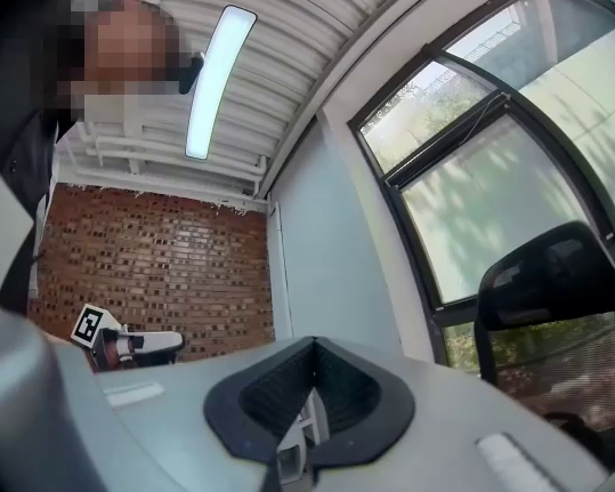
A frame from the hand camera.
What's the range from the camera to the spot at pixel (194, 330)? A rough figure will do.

1248 mm

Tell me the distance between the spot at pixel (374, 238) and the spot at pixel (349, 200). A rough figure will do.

267 mm

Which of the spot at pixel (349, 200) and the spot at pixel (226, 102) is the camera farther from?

The spot at pixel (226, 102)

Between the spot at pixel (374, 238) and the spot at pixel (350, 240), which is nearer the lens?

The spot at pixel (374, 238)

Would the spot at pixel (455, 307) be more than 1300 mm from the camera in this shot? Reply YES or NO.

NO

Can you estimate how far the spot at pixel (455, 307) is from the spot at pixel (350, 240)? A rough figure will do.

615 mm

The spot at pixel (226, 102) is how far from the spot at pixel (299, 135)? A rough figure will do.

780 mm

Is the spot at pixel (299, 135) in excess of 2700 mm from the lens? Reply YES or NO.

NO

